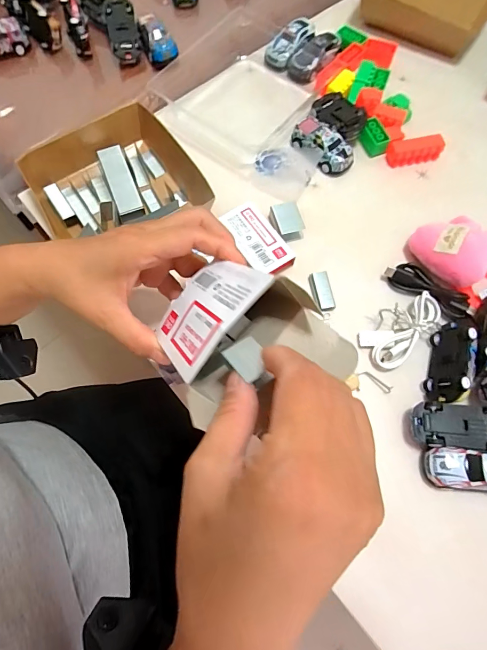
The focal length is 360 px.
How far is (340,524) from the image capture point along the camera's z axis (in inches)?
4.33

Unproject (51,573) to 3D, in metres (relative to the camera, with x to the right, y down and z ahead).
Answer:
(-0.130, 0.168, 0.223)

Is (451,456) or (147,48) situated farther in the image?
(147,48)

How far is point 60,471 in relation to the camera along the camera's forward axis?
319mm

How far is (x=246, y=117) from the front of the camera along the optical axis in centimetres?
40.0

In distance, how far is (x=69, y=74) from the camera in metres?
0.453

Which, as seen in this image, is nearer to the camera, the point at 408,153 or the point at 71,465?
the point at 71,465

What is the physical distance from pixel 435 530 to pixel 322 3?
568 mm

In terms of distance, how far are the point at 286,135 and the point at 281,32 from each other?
11.6cm

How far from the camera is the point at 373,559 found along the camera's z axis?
23.5 centimetres

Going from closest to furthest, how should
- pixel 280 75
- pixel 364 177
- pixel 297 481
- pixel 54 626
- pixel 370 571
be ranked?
1. pixel 297 481
2. pixel 54 626
3. pixel 370 571
4. pixel 364 177
5. pixel 280 75

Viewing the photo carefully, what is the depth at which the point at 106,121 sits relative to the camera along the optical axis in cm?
35.8

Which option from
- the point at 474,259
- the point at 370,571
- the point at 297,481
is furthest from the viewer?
the point at 474,259

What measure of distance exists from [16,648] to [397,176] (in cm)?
45.5

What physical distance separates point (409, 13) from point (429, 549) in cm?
51.4

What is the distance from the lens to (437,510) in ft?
0.827

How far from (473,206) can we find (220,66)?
302 mm

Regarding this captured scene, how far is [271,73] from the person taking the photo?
42.3 centimetres

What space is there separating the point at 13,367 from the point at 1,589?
0.153m

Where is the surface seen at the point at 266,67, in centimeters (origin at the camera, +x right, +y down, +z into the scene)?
(2.3, -27.3, 42.4)

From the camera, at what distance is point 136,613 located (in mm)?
182

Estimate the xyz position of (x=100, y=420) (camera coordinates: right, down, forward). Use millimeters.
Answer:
(-175, 118, 424)

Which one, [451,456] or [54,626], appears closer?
[54,626]
